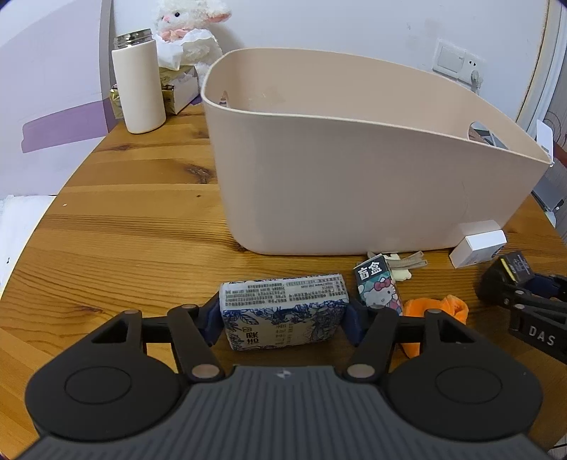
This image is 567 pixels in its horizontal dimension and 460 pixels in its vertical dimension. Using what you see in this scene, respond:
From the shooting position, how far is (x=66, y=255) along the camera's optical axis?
0.599 ft

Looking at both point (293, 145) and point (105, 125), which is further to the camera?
point (105, 125)

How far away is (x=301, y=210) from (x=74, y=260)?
0.204 metres

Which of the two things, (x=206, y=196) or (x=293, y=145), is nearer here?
(x=293, y=145)

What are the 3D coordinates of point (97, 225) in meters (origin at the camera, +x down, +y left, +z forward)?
(-0.006, 0.181, 0.210)

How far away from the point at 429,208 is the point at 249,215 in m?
0.116

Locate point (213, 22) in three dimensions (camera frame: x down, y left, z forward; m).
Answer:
(-0.396, 0.135, 0.371)

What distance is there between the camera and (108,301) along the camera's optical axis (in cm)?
16.1

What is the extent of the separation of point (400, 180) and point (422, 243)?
82mm

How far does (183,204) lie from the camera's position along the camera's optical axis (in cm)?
23.3

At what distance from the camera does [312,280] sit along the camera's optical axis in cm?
12.8

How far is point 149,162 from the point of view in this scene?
279mm

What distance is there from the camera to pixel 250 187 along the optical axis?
0.454ft

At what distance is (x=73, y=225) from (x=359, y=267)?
26.9cm

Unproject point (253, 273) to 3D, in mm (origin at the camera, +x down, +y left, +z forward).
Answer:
(31, 22, 190)

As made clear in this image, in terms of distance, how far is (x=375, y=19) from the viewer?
0.418 meters

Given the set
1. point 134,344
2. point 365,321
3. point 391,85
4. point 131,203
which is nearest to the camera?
point 134,344

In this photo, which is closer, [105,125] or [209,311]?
[209,311]

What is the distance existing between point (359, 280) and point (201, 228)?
0.133 metres

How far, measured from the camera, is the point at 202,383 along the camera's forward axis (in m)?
0.054

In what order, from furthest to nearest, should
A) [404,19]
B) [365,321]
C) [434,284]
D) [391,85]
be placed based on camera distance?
[404,19]
[391,85]
[434,284]
[365,321]

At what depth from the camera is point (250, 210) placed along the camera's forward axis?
0.154 m

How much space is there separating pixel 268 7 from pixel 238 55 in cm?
34.8
